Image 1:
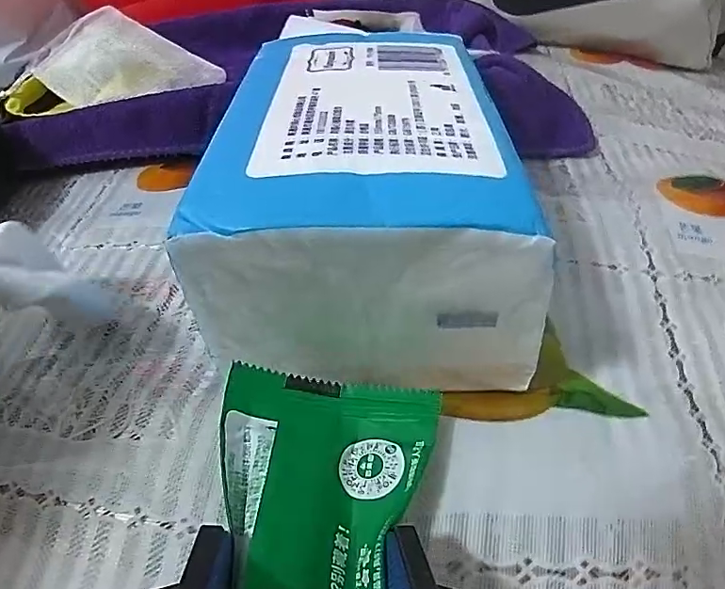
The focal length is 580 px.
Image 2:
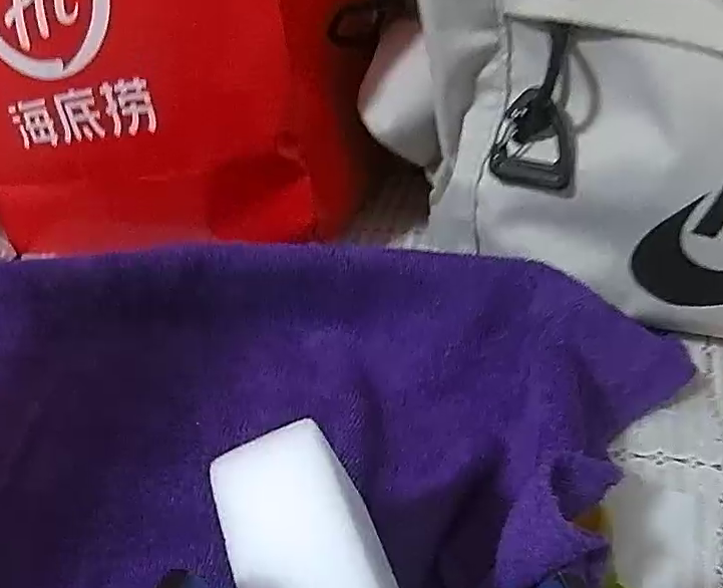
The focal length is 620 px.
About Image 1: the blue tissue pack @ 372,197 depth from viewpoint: 13.0 cm.
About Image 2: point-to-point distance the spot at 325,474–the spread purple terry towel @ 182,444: 10.9 cm.
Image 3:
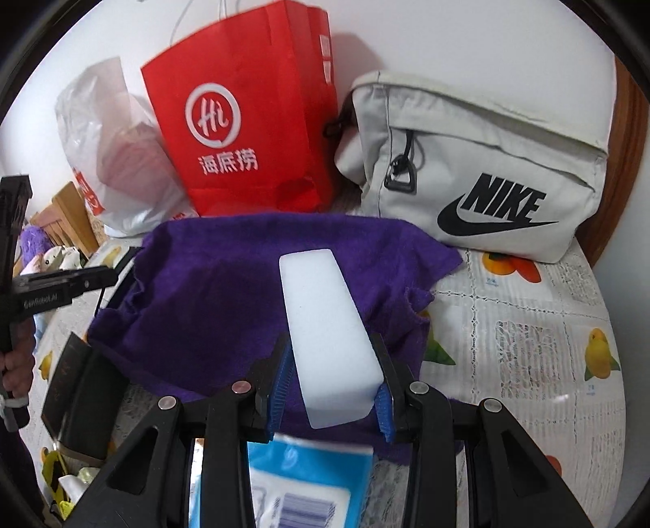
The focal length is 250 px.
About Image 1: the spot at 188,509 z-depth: 13.0 cm.
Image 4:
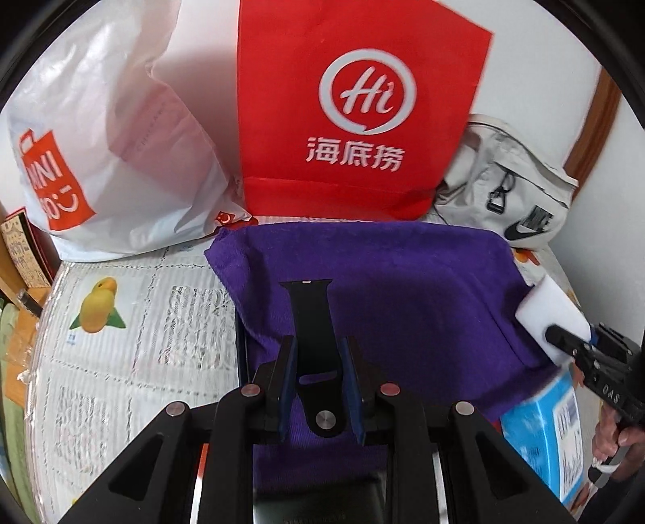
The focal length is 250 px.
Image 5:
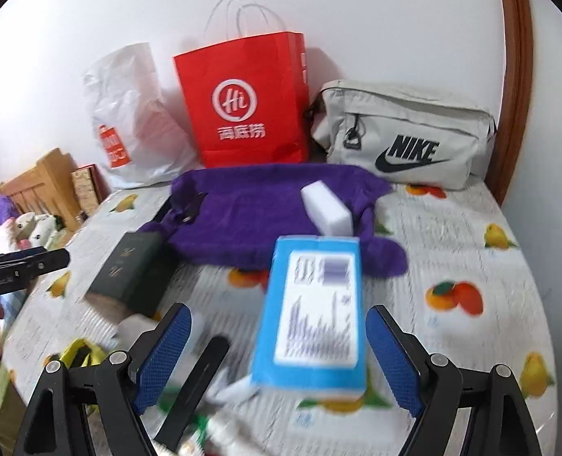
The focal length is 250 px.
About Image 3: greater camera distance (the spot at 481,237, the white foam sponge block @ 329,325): The spot at 481,237.
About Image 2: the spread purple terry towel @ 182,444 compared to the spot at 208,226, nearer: The spread purple terry towel @ 182,444.
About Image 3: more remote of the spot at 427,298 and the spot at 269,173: The spot at 269,173.
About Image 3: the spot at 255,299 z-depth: 23.6 cm.
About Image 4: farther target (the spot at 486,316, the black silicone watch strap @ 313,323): The spot at 486,316.
